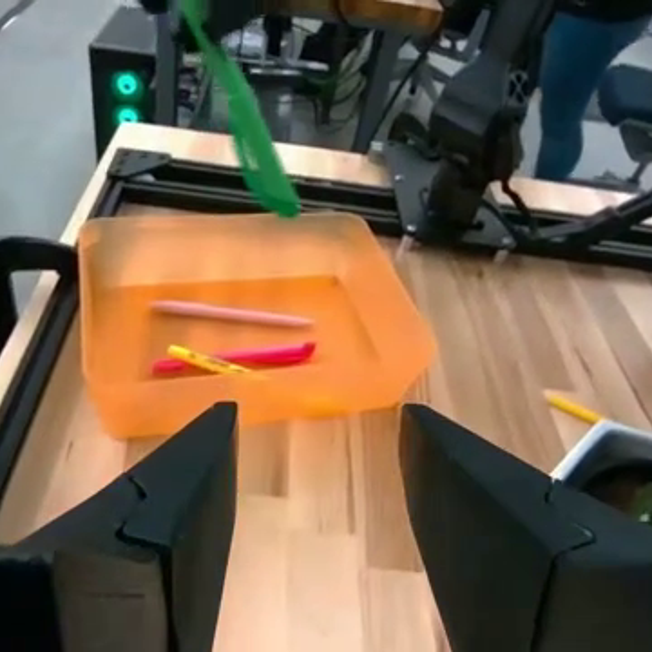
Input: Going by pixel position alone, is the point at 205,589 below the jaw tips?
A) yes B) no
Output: A
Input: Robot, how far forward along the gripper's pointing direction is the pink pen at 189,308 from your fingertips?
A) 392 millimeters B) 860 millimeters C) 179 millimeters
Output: A
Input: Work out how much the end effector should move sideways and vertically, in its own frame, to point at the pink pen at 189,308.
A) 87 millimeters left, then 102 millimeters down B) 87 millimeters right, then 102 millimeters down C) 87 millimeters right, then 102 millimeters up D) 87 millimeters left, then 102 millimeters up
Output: A
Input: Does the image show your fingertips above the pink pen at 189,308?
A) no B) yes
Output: A
